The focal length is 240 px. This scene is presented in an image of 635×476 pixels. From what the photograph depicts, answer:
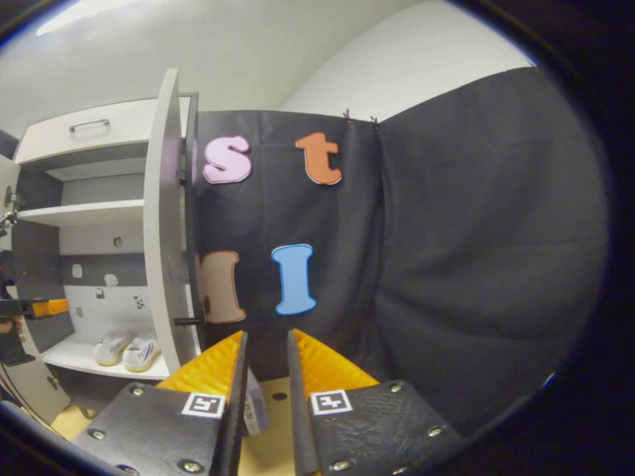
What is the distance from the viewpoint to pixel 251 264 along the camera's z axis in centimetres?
83.4

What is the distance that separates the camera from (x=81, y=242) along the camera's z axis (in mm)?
465

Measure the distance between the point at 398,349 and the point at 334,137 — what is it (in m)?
1.142

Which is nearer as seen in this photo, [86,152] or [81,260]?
[86,152]

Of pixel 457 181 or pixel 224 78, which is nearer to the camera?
pixel 457 181

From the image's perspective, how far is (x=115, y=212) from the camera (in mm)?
398

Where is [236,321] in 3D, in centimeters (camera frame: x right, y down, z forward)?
(-30.0, 37.2, 79.6)

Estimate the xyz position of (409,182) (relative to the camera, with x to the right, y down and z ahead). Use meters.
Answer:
(0.418, -0.268, 0.945)

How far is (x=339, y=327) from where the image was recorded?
945 mm

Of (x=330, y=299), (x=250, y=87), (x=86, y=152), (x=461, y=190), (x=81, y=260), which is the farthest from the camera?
(x=250, y=87)

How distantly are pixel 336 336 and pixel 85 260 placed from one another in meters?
1.063

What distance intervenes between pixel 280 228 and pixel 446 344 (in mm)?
843

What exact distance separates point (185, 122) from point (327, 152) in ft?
2.255

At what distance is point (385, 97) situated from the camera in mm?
1258

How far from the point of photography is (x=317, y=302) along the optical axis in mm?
912

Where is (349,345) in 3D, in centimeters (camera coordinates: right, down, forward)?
(17.7, 56.8, 98.1)

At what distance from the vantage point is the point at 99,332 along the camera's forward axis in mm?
454

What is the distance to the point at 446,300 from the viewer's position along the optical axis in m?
0.745

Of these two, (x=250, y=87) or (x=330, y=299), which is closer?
(x=330, y=299)

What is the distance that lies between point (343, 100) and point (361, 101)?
0.814ft

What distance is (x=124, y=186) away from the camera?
561 mm

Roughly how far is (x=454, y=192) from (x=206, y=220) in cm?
96.0

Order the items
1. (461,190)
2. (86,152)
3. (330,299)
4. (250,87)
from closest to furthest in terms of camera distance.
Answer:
(86,152), (461,190), (330,299), (250,87)
